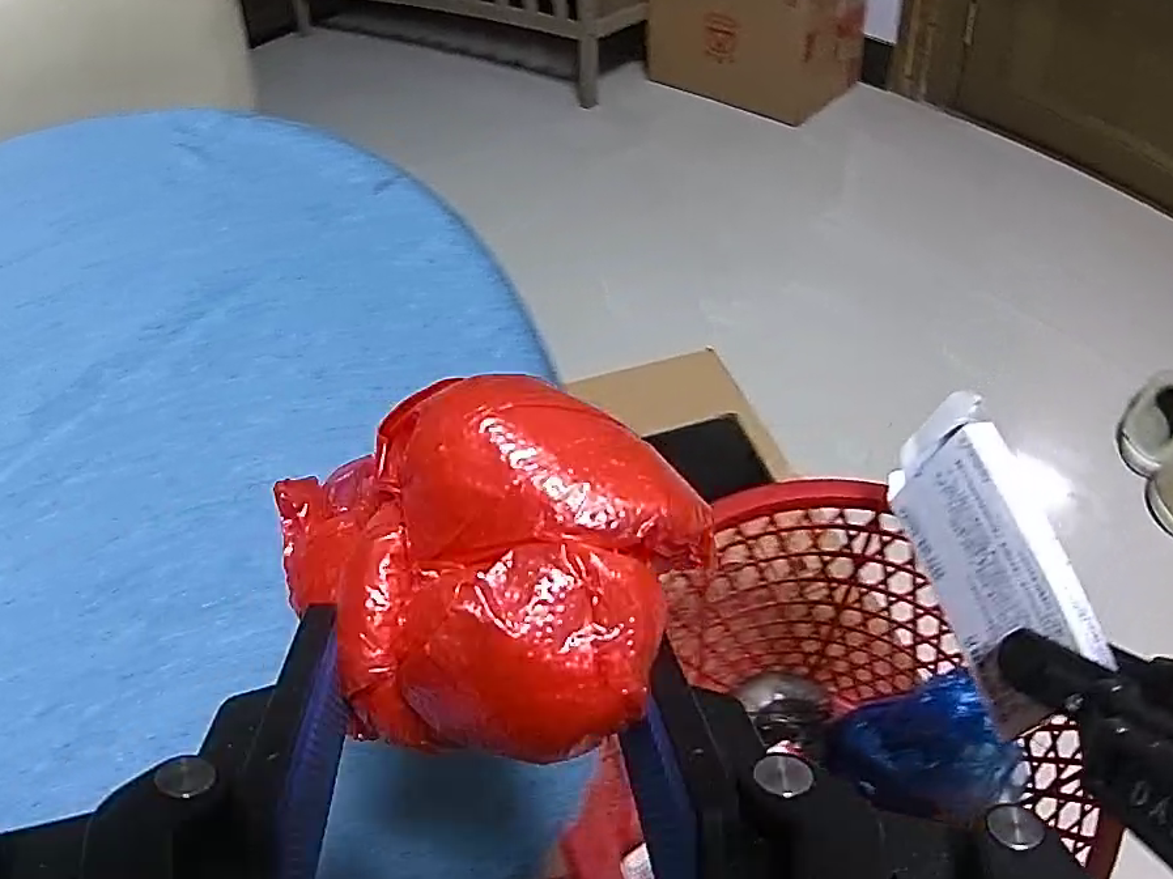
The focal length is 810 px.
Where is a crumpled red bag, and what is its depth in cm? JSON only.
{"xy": [508, 570], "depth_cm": 9.8}
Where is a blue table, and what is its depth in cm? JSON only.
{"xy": [83, 335], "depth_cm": 38.6}
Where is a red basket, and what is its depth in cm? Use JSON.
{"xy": [815, 570], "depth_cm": 35.8}
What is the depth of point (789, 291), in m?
1.333
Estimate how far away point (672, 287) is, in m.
1.361
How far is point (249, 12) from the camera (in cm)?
243.0
